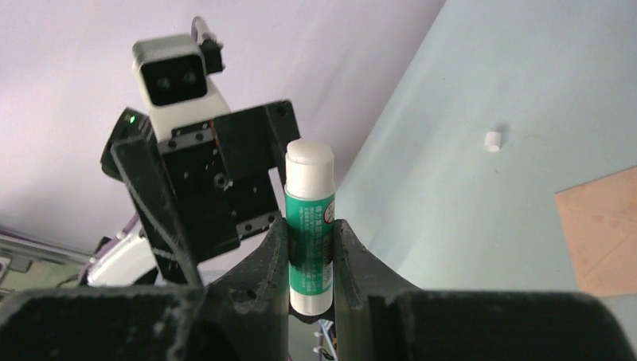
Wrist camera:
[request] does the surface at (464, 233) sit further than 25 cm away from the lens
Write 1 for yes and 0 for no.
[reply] 1
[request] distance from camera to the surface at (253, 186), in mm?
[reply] 268 mm.
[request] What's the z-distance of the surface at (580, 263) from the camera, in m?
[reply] 0.328 m.
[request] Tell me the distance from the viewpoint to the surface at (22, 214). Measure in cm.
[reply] 66.9 cm.
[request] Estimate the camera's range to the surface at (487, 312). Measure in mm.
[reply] 33 mm.
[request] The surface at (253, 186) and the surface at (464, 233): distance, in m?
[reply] 0.315 m.
